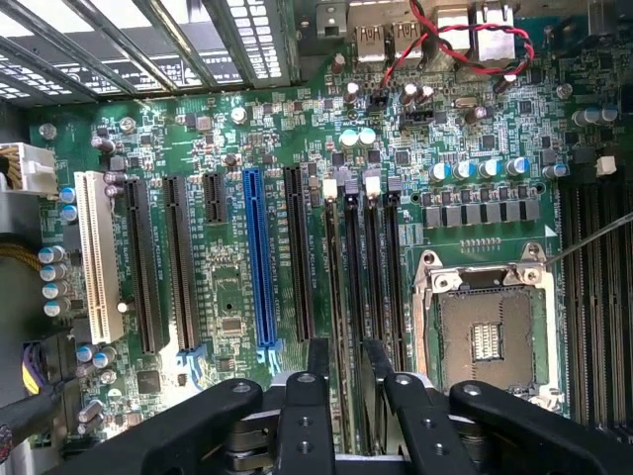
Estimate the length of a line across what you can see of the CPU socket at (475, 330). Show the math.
Physical size ≈ 8.0 cm
Opposite edges: (414, 334), (559, 326)
Size in pixels = √((559 − 414)² + (334 − 326)²) = 145 px
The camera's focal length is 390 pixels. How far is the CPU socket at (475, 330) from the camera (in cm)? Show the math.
Distance = focal length × physical size / size in pixels = 390 × 8.0 / 145 = 21.5 cm
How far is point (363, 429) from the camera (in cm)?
21.0
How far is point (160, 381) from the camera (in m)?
0.211
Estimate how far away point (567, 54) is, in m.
0.201
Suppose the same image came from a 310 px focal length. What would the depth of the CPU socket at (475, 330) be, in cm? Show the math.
Distance = focal length × physical size / size in pixels = 310 × 8.0 / 145 = 17.1 cm
